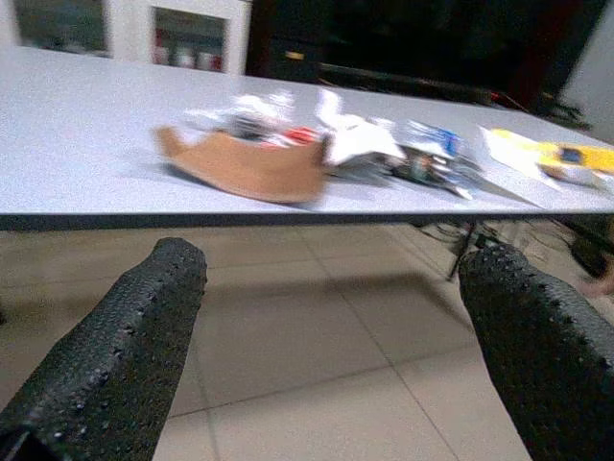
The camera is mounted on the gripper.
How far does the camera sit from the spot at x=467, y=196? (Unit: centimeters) 49.3 cm
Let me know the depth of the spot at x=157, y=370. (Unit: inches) 2.8 in
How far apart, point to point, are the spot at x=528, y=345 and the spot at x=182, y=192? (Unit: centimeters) 33.2 cm
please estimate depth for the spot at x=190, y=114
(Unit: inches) 21.3 in
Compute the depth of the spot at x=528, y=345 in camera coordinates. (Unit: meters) 0.075 m
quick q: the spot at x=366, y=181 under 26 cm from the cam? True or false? false
